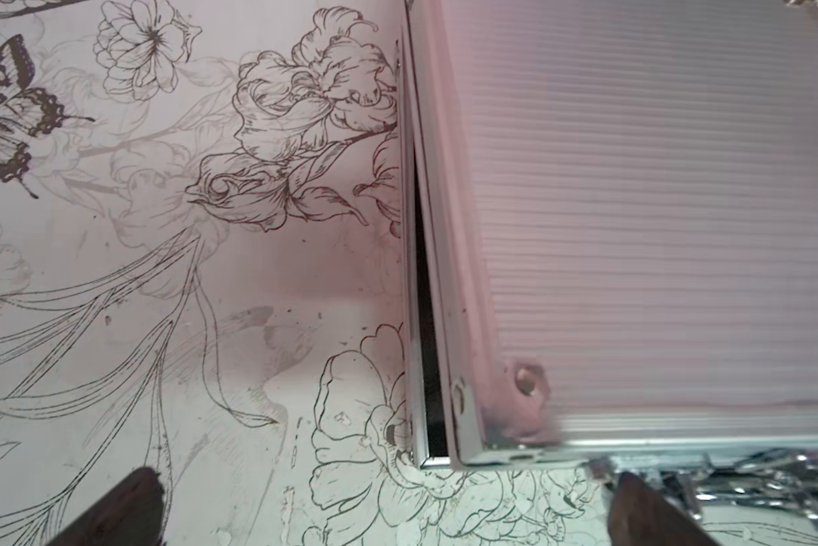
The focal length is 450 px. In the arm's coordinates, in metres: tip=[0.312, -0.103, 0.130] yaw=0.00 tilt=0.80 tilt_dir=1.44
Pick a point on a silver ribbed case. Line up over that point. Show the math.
Silver ribbed case: pixel (708, 253)
Going straight down, the gripper lands at: (354, 445)
Gap right in the picture ≈ 0.103 m
Gap up in the picture ≈ 0.059 m
Picture right, in the arm's axes = (cos(yaw), sin(yaw)) = (cos(0.00), sin(0.00)) = (1.000, 0.000)
Picture up, in the arm's axes = (-sin(yaw), cos(yaw)) = (0.000, 1.000)
Move = gap right · picture right + gap up · picture up = 0.103 · (1.000, 0.000) + 0.059 · (0.000, 1.000) = (0.103, 0.059) m
Target = tip + move = (0.312, -0.103) + (0.103, 0.059) = (0.415, -0.044) m
Distance to move = √(0.103² + 0.059²) = 0.119 m
Lined up before the move (within 0.02 m)? 0.119 ≥ 0.02, so no
